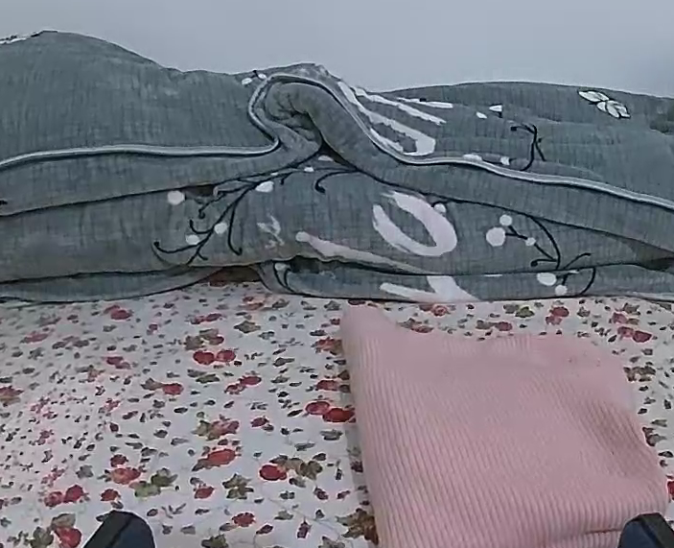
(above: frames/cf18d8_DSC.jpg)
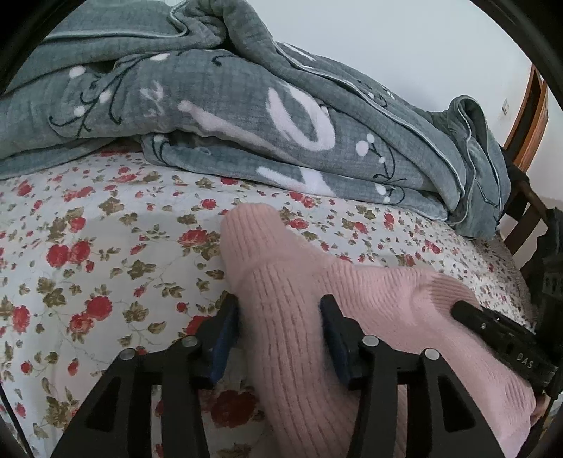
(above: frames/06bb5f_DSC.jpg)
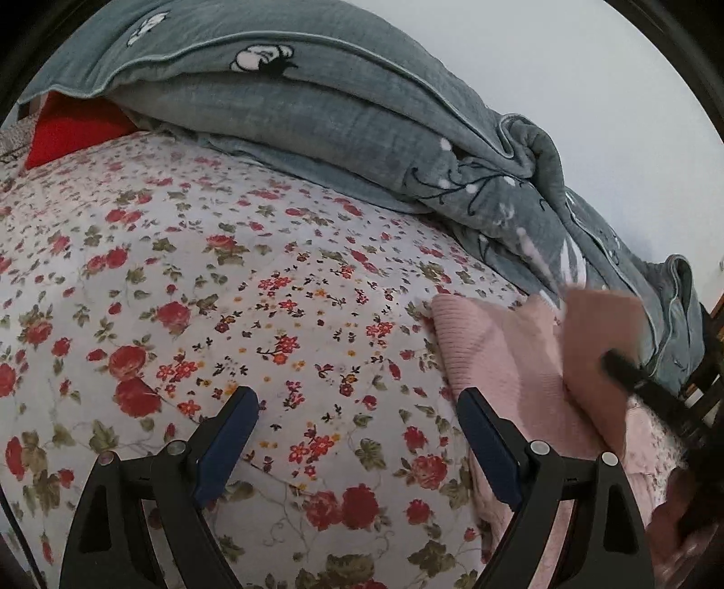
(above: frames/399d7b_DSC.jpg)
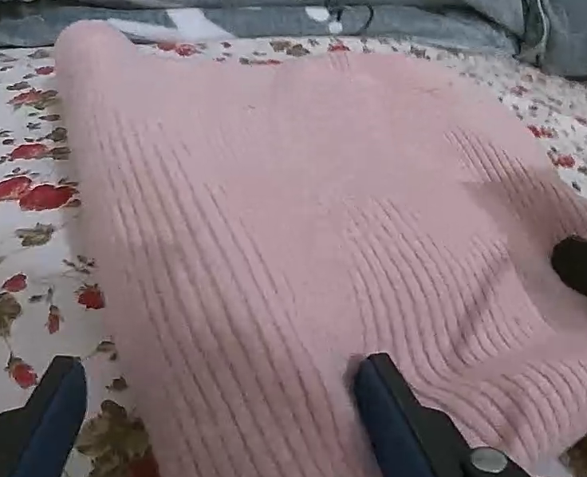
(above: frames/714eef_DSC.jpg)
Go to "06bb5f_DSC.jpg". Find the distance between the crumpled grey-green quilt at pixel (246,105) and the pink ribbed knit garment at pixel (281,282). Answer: It's about 16.8cm.
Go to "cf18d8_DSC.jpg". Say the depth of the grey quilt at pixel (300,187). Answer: 64.0cm from the camera.
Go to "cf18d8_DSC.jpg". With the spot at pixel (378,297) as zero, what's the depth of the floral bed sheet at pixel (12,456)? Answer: I'd say -23.9cm.
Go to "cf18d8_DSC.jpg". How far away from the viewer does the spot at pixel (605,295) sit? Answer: Approximately 64.5cm.
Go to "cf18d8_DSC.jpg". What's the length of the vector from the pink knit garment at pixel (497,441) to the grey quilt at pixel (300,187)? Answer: It's about 38.0cm.
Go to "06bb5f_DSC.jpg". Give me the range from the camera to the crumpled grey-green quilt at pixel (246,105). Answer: The depth is 17.2cm.
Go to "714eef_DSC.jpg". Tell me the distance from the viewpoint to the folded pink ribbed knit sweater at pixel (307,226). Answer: 14.8cm, roughly.
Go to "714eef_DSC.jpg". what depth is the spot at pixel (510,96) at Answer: I'd estimate 40.4cm.
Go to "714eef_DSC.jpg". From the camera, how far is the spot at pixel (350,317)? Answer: Close to 12.8cm.
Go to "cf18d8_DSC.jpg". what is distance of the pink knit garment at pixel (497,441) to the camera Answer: Roughly 34.7cm.
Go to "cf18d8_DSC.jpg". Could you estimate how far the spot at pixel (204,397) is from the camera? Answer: About 49.5cm.
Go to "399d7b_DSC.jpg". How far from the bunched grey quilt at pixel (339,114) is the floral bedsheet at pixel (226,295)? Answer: I'd say 24.3cm.
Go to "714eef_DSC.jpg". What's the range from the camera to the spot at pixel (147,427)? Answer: Close to 10.3cm.
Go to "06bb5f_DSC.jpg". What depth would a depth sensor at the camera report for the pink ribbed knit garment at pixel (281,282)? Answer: It's about 9.6cm away.
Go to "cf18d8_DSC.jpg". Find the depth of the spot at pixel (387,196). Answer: 64.3cm or so.
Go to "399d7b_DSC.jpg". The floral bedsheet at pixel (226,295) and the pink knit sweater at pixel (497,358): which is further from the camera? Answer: Farther: the pink knit sweater
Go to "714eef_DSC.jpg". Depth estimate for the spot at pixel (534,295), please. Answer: Its depth is about 15.4cm.
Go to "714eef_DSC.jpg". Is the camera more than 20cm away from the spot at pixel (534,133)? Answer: yes
